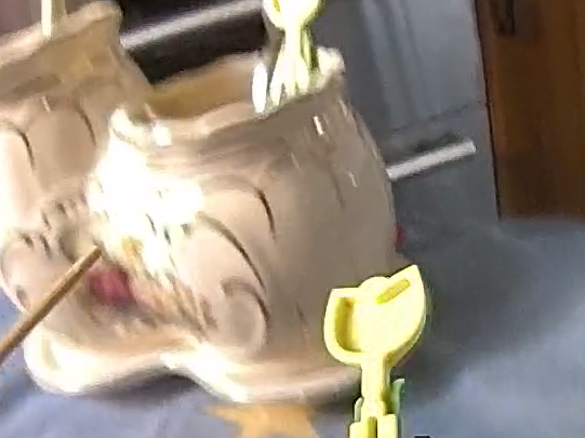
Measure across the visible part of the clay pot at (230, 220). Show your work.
Real size ≈ 12.5 cm
Edge pixels: (206, 386), (222, 61)
Size in pixels = √((222 − 206)² + (386 − 61)²) = 325 px
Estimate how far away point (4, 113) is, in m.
0.197
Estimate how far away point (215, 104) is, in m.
0.240
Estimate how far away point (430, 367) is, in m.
0.257
